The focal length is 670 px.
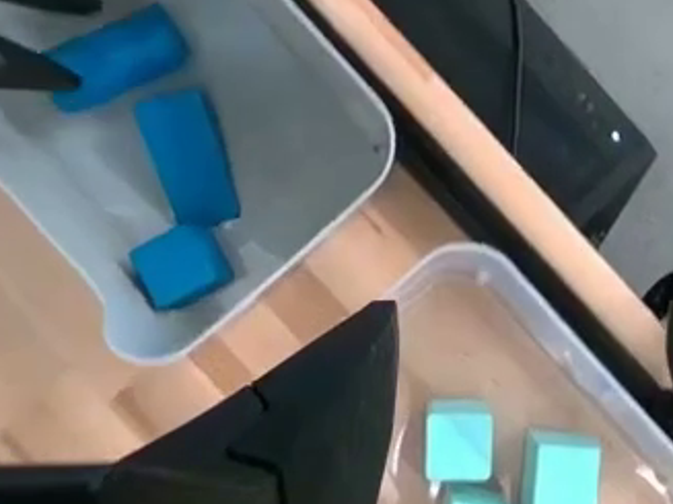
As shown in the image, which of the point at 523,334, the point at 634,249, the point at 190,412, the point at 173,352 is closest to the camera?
the point at 173,352

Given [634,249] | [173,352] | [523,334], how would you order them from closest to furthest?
[173,352] < [523,334] < [634,249]

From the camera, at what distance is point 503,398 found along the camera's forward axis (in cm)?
32.7

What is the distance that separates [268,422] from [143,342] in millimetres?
225

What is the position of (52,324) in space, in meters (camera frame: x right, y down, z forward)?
(-0.135, 0.034, 0.363)

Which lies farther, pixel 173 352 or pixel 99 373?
pixel 99 373

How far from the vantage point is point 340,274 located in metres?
0.346

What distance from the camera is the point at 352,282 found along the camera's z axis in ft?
1.132

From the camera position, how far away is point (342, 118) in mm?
340

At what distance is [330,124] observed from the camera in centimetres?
34.2

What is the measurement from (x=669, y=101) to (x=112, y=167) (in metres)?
1.087

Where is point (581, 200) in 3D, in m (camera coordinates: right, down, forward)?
(0.254, -0.053, 0.659)

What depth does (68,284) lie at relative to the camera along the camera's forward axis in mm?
363

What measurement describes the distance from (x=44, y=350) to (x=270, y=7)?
0.200 metres

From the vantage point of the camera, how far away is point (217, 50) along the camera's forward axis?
0.349m

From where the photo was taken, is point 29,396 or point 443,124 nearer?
point 443,124

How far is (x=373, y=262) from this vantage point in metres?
0.344

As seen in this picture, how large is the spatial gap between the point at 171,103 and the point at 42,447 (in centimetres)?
17.8

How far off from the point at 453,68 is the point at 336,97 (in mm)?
373

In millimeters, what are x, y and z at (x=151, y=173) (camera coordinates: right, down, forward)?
(-90, -40, 357)

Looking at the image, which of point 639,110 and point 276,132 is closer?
point 276,132

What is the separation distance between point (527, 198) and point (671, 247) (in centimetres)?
93.5

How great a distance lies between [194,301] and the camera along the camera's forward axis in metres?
0.331
